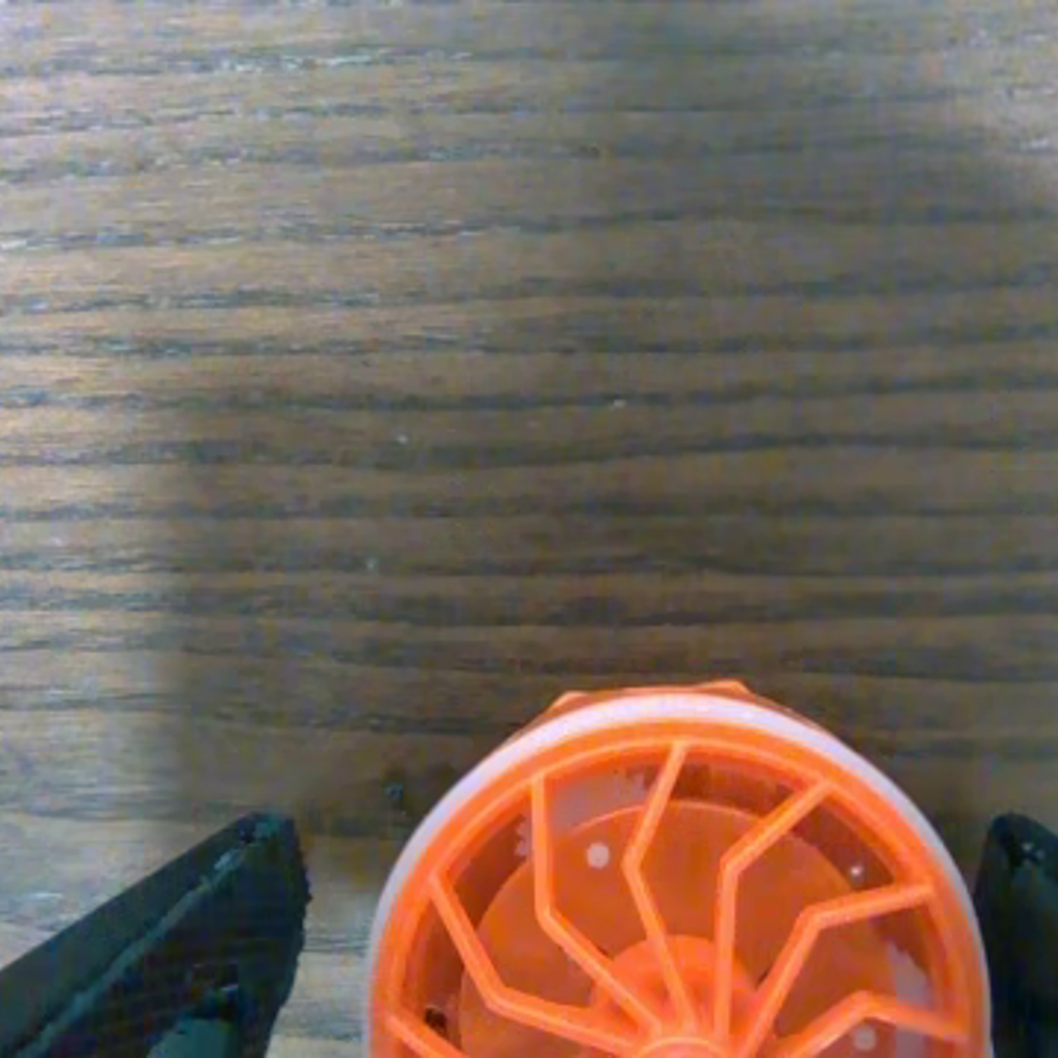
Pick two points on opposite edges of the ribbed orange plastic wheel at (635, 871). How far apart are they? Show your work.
Real size: about 4.6 cm
Opposite edges: (395, 871), (956, 871)
Apparent size = 956 - 395 = 561 px
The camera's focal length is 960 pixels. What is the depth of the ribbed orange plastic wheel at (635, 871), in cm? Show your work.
Distance = focal length * real size / apparent size = 960 * 4.6 / 561 = 7.9 cm
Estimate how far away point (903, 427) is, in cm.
10.2
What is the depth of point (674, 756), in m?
0.077
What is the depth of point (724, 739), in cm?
7.8
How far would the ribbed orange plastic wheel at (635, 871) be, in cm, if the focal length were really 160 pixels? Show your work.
Distance = focal length * real size / apparent size = 160 * 4.6 / 561 = 1.3 cm
